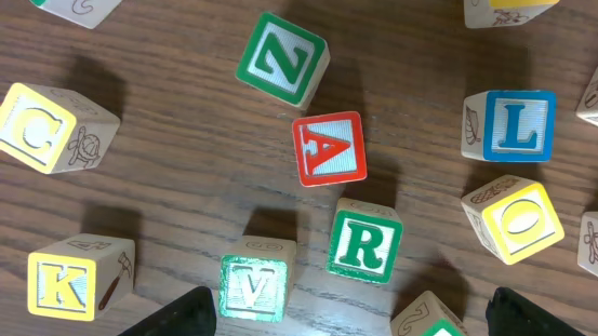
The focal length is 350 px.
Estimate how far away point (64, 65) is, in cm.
17.2
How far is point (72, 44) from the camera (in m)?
0.171
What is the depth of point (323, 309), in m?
0.192
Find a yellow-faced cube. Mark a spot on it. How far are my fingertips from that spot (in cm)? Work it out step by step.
Where the fingertips would meet: at (344, 308), depth ≈ 9.5 cm
Yellow-faced cube: at (58, 130), depth ≈ 14.8 cm
Forward = object depth - fingertip depth = 14.8 - 9.5 = 5.3 cm
Right of the fingertips ≈ -12.2 cm
Down from the fingertips ≈ -5.7 cm
Total distance = √(forward² + right² + down²) = √(5.3² + (-12.2)² + (-5.7)²) = 14.5 cm
